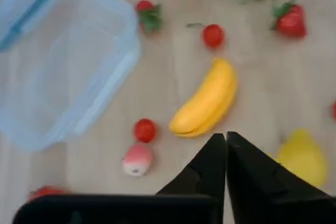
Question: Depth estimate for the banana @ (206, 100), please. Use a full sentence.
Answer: From the viewpoint of this photo, the banana @ (206, 100) is 24.8 centimetres away.

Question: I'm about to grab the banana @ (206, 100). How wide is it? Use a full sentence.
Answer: Width-wise, the banana @ (206, 100) comes in at 3.7 centimetres.

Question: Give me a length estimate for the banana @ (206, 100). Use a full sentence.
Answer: The real-world length of the banana @ (206, 100) comes to approximately 8.7 centimetres.

